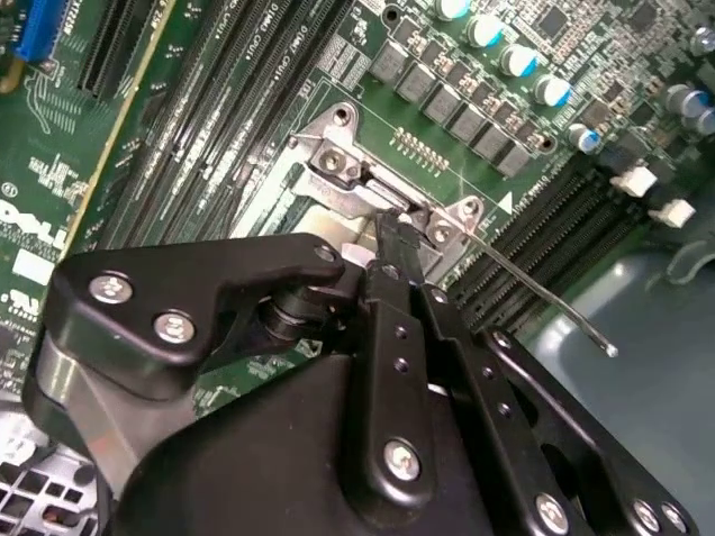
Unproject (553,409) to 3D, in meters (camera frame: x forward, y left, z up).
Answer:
(0.105, -0.046, -0.033)

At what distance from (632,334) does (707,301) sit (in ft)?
0.083

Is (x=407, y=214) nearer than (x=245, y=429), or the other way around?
(x=245, y=429)

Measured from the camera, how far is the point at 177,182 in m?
0.151

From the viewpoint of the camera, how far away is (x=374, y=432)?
2.64 inches

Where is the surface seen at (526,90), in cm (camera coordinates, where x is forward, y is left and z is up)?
(14.0, -5.4, 5.6)

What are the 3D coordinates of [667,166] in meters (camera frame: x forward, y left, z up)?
(0.147, -0.103, 0.034)

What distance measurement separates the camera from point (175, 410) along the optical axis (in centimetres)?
7.0

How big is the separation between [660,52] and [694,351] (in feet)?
0.306

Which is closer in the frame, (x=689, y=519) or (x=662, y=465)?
(x=689, y=519)

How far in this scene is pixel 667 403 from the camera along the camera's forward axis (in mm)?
137

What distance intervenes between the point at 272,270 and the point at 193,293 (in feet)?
0.073

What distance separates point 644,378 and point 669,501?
0.067 m

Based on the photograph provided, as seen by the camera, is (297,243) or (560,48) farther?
(560,48)

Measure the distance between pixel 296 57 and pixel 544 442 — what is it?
0.412 feet

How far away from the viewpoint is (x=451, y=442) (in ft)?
0.274

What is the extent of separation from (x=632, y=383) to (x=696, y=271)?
43 millimetres

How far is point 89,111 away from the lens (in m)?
0.142

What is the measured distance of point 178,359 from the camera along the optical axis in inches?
2.64

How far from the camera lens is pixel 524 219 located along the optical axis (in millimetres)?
162

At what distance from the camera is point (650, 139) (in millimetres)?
149

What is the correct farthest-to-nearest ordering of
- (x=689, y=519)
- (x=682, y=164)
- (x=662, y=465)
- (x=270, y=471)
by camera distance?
1. (x=682, y=164)
2. (x=662, y=465)
3. (x=689, y=519)
4. (x=270, y=471)

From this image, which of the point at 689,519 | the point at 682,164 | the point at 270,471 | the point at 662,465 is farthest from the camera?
the point at 682,164
